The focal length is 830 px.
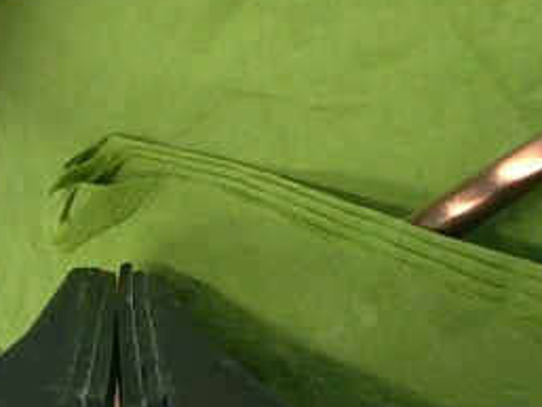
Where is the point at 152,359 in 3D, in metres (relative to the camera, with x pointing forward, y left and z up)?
(0.097, 0.014, -0.018)

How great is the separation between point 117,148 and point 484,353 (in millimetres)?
76

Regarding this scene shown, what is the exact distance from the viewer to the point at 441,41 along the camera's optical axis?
112mm

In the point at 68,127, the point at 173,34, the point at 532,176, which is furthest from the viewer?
the point at 68,127

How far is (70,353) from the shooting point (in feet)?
0.319

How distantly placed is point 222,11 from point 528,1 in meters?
0.049

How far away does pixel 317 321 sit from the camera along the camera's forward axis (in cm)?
12.5

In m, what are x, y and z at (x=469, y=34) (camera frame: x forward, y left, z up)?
(0.109, -0.024, 0.021)

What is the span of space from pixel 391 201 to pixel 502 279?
2.1 cm

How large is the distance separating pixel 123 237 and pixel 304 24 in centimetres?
5.6

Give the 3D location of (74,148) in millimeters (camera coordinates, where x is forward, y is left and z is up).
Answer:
(164, 39, 11)

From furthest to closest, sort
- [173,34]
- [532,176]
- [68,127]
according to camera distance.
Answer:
[68,127], [173,34], [532,176]

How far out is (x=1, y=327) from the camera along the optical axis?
188mm

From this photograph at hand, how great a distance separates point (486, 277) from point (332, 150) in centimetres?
3.0

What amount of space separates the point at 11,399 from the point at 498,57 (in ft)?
0.230

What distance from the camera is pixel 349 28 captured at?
4.72 inches

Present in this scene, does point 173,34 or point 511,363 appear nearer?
point 511,363

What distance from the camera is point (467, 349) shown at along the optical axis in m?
0.109

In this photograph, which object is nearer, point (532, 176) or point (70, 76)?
point (532, 176)

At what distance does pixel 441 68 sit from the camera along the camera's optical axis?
11.2cm

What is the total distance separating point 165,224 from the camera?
0.483ft

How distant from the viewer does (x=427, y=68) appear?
0.373 feet
